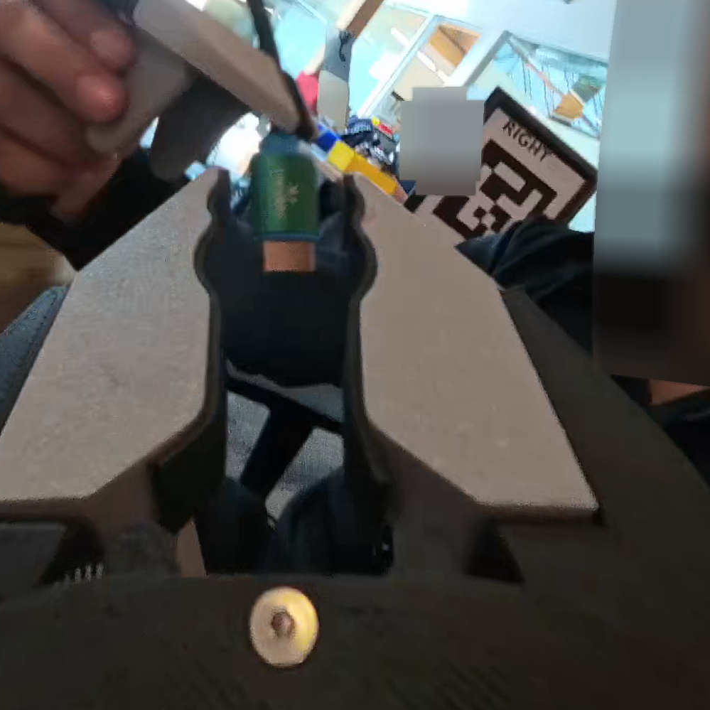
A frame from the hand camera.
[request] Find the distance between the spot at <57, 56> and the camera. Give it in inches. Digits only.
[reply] 6.4
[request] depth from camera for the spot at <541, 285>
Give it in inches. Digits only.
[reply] 16.4
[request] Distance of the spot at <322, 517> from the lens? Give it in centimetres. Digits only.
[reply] 45.7
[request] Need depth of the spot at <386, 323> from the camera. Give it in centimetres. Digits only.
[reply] 9.0
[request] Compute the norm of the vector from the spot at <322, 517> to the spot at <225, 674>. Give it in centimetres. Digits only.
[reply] 41.3
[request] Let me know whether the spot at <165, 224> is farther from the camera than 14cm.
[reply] No
